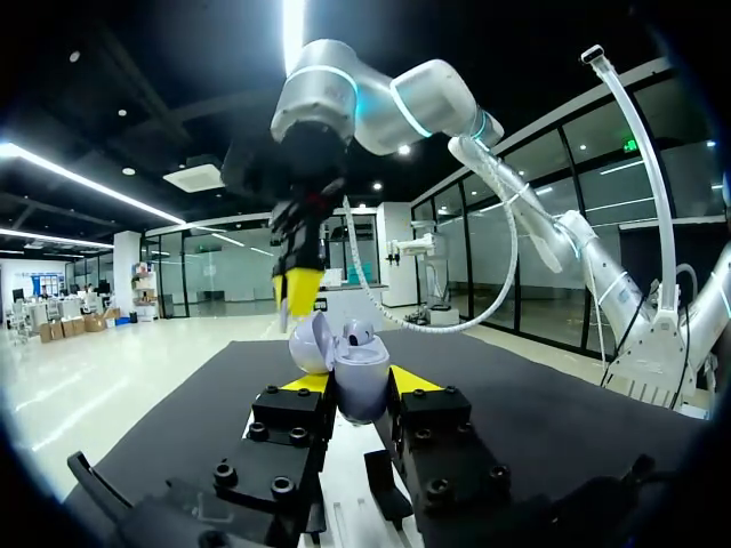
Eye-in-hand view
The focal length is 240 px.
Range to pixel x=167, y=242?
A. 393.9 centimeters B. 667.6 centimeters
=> A. 393.9 centimeters
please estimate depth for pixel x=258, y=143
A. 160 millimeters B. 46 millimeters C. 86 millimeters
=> A. 160 millimeters
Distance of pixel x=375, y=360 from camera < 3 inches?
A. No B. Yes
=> A. No
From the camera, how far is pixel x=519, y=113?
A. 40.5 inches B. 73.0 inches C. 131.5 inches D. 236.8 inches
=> B. 73.0 inches
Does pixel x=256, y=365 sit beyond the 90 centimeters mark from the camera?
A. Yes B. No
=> B. No
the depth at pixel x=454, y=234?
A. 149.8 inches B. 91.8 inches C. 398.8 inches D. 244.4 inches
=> A. 149.8 inches
